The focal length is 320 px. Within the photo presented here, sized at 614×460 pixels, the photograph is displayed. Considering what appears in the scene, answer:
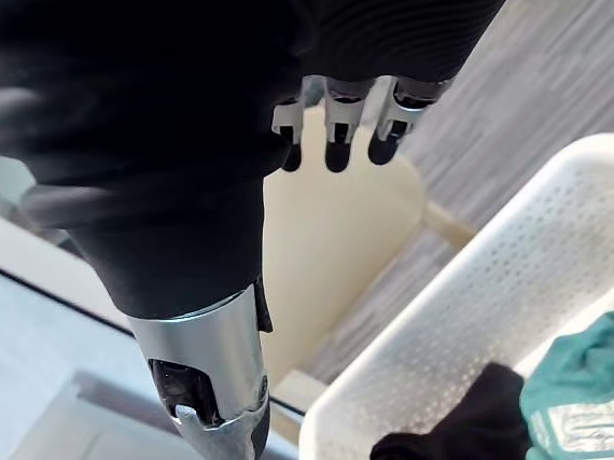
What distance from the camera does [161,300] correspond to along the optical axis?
2.49 inches

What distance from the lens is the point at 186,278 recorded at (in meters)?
0.06

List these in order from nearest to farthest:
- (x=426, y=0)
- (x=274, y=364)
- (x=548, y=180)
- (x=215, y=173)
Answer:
(x=215, y=173)
(x=426, y=0)
(x=548, y=180)
(x=274, y=364)

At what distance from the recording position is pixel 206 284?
2.51 inches

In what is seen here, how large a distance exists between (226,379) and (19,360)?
0.59 metres

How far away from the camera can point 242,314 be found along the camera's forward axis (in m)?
0.07

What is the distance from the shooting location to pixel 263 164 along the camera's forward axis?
6.1 centimetres

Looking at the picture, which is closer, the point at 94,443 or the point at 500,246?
the point at 500,246

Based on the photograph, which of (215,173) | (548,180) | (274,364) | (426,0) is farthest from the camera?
(274,364)

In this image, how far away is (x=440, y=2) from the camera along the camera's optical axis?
0.259 feet

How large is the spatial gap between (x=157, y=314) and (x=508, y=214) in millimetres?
265

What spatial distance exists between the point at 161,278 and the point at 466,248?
0.26 metres

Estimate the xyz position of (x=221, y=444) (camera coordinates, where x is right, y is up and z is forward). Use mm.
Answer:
(-23, -57, 83)

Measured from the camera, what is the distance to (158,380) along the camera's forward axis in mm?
74

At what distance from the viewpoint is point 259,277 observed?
0.07 m

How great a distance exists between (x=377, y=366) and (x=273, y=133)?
0.912 ft

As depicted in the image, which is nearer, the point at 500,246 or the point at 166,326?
the point at 166,326

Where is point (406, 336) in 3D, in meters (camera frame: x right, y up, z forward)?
(0.088, -0.095, 0.284)

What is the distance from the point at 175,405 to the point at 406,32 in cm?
10.8

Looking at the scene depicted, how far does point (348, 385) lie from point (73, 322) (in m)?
0.45

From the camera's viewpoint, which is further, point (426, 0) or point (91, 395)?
point (91, 395)

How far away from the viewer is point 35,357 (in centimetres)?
46.5

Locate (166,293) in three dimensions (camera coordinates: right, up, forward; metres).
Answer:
(-0.027, -0.012, 0.063)
